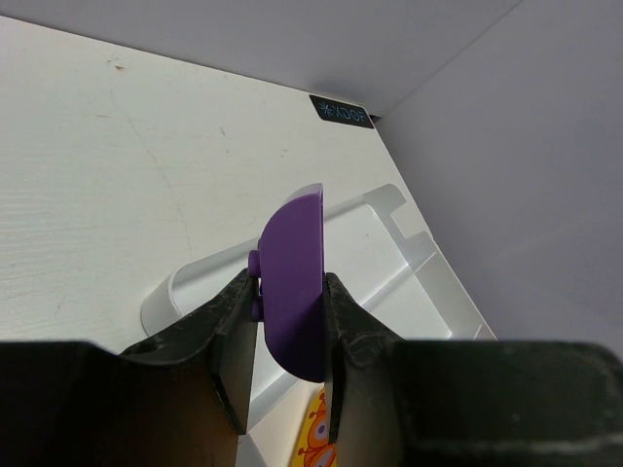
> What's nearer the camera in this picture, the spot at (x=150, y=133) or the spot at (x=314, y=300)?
The spot at (x=314, y=300).
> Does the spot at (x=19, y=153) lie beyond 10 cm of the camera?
Yes.
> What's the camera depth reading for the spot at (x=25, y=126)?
Roughly 20.0 cm.
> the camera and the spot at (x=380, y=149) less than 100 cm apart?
Yes.
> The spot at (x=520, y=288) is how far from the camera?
Roughly 45.5 cm.
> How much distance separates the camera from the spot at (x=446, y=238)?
Roughly 50.8 cm.
